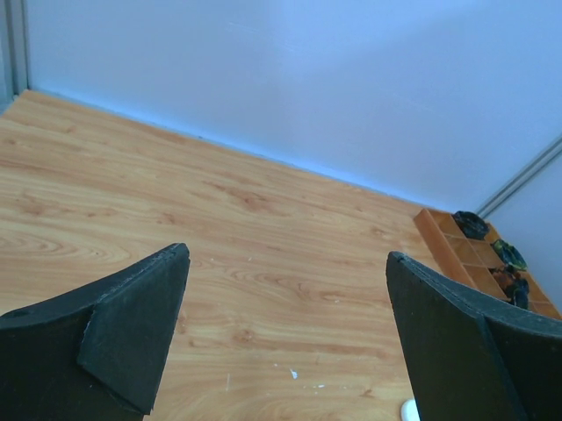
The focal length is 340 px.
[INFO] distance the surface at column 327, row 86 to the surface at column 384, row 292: 43.6 cm.
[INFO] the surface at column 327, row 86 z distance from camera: 72.1 cm.
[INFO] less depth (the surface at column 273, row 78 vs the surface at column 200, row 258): The surface at column 200, row 258.
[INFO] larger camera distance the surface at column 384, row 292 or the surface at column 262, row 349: The surface at column 384, row 292.
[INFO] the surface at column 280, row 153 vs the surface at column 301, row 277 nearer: The surface at column 301, row 277.
